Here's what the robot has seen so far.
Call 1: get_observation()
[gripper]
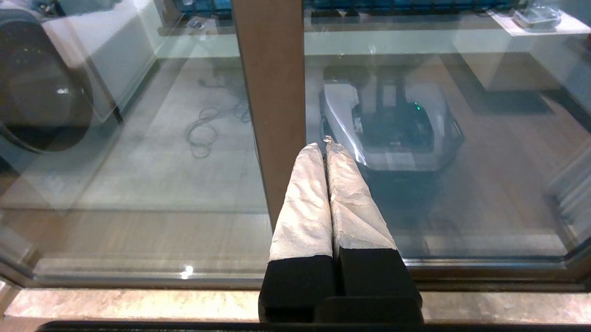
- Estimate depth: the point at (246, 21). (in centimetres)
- 17.3cm.
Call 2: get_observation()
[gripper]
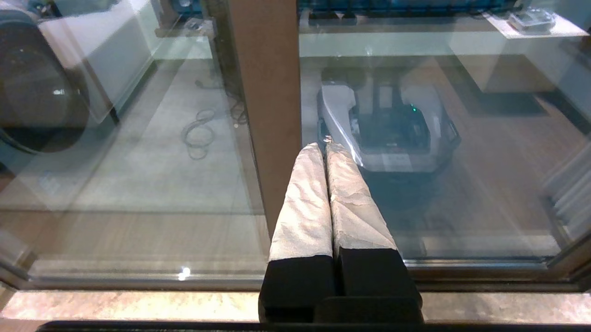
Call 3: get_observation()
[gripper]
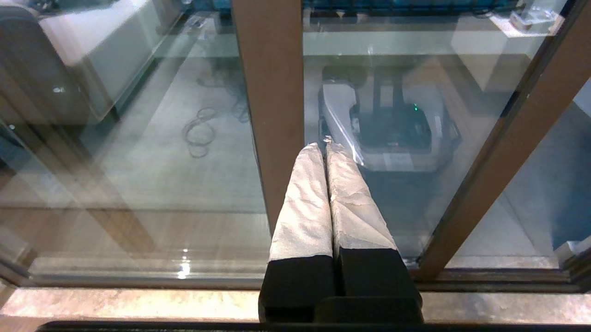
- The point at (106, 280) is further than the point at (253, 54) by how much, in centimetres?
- 48.9cm.
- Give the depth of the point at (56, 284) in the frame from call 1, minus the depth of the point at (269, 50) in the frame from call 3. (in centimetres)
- 50.9cm.
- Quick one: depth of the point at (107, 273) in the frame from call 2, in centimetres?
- 67.0cm.
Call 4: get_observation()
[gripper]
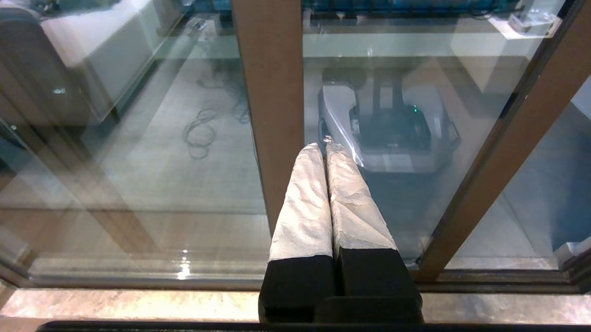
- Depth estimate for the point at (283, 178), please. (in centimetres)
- 28.4cm.
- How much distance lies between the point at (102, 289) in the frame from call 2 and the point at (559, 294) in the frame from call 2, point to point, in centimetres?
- 99.8cm.
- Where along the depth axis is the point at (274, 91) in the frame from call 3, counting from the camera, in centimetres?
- 20.7cm.
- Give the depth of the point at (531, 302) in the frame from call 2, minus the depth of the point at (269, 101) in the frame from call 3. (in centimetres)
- 42.0cm.
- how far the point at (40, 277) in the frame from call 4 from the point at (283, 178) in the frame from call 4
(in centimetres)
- 75.4cm.
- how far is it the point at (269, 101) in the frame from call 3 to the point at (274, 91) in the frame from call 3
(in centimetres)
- 0.9cm.
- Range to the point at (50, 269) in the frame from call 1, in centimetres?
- 68.8cm.
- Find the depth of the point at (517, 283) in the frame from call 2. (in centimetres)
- 65.6cm.
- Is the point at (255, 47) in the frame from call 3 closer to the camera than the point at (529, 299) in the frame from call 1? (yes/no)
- Yes.
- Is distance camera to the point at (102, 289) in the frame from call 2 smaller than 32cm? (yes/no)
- No.
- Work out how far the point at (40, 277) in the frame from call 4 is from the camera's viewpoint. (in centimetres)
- 69.4cm.
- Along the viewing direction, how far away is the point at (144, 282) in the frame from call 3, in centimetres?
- 67.2cm.
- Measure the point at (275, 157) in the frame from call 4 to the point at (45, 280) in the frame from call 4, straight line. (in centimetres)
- 76.7cm.
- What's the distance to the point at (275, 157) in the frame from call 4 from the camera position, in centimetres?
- 26.3cm.
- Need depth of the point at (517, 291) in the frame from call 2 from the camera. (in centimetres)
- 64.8cm.
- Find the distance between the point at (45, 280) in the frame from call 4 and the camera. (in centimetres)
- 69.9cm.
